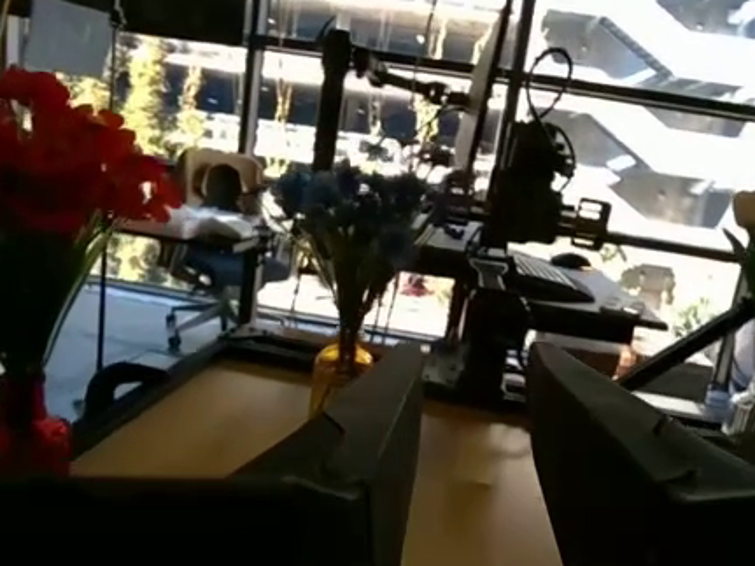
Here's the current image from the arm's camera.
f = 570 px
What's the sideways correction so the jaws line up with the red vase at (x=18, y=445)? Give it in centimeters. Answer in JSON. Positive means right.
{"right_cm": -28.8}
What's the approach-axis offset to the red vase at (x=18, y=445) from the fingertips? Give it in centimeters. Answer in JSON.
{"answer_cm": 22.0}
